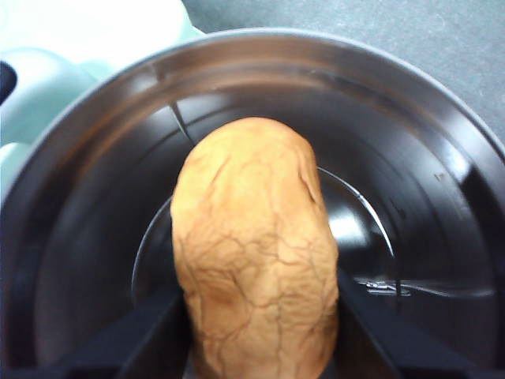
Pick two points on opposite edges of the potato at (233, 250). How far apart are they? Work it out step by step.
True size ≈ 4.0 cm
Endpoints: (173, 254), (336, 245)
Size in pixels = √((336 - 173)² + (254 - 245)²) = 163 px
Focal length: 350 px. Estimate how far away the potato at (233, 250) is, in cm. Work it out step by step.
Distance = focal length × true size / size in pixels = 350 × 4.0 / 163 = 8.6 cm
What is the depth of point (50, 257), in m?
0.11
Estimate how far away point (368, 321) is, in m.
0.08
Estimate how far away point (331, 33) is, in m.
0.26
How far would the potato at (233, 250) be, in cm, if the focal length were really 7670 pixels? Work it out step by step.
Distance = focal length × true size / size in pixels = 7670 × 4.0 / 163 = 188.2 cm
